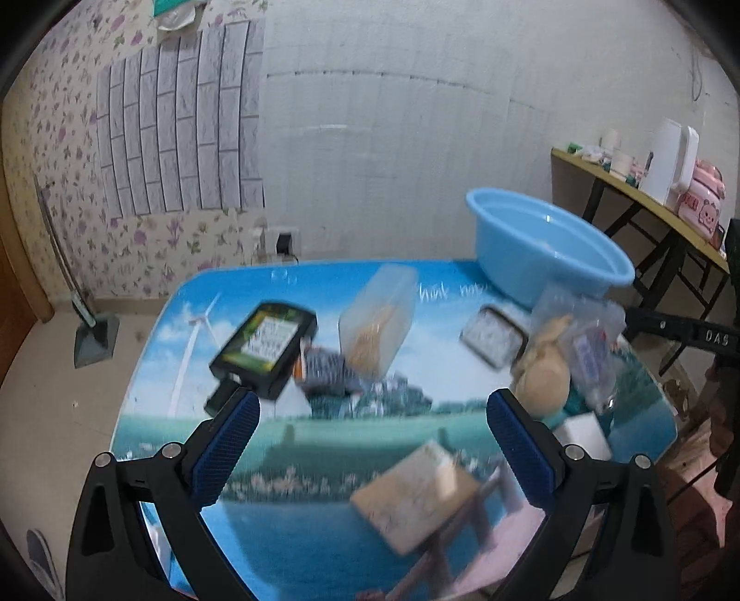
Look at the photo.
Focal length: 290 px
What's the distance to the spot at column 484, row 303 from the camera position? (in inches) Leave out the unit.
12.4
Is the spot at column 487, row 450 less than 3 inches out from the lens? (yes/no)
No
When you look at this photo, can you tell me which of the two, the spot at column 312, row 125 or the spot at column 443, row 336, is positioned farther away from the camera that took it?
spot at column 312, row 125
